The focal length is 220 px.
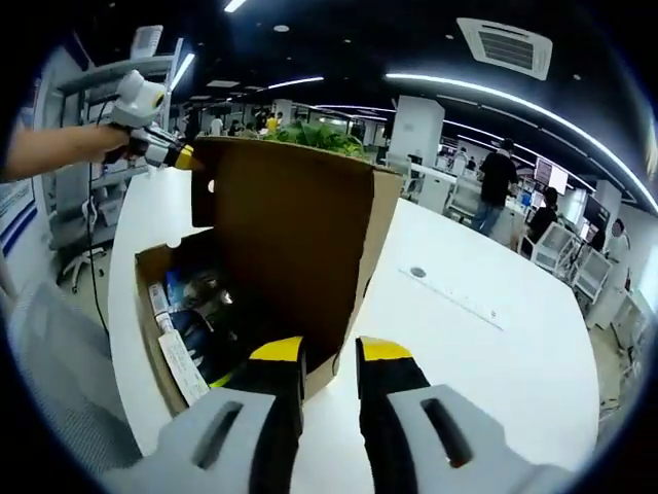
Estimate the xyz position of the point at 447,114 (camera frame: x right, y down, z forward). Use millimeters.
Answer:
(3209, -3496, 4497)

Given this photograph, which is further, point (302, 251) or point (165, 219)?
point (165, 219)

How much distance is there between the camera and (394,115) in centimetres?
506.5

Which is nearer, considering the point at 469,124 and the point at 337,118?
the point at 469,124

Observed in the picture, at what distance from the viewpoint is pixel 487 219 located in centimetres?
216.0

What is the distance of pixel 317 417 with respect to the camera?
18.5cm

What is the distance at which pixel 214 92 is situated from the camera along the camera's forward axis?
448.6cm

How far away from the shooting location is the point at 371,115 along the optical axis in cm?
531.2

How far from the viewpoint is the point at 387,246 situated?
56.9 cm

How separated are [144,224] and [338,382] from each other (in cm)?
66.7

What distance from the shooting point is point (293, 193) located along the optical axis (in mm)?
192

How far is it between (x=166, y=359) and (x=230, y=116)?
6.85m

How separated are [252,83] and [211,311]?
6870 millimetres

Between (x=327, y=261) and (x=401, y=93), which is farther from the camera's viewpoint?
(x=401, y=93)

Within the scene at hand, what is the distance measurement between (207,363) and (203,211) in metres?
0.24

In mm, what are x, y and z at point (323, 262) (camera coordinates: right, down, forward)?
(-5, 17, 184)

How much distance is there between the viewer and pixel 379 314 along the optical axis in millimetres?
348

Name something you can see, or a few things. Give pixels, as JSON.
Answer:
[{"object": "square ceiling air vent", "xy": [504, 46]}]
